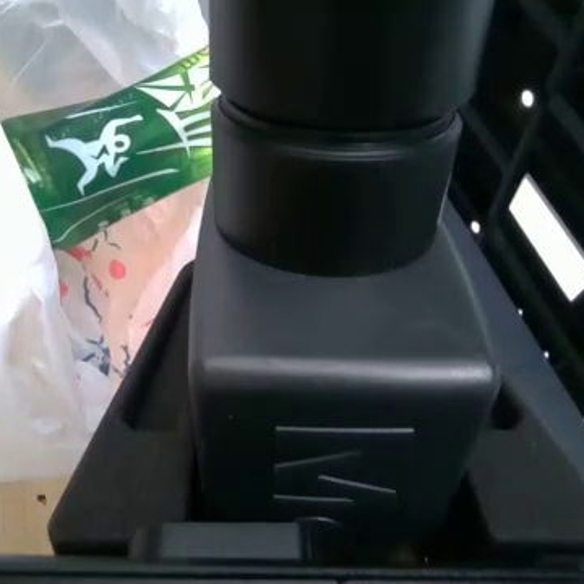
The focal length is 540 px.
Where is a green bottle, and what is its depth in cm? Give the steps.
Pixel: (109, 153)
Edges: (108, 97), (147, 205)
Apparent span = √((147 − 108)² + (205 − 97)²) = 115 px
Actual span ≈ 5.8 cm
Distance = focal length × actual span / apparent span = 540 × 5.8 / 115 = 27.2 cm
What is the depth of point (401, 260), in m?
0.07
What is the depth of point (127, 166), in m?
0.27
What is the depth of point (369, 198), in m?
0.06
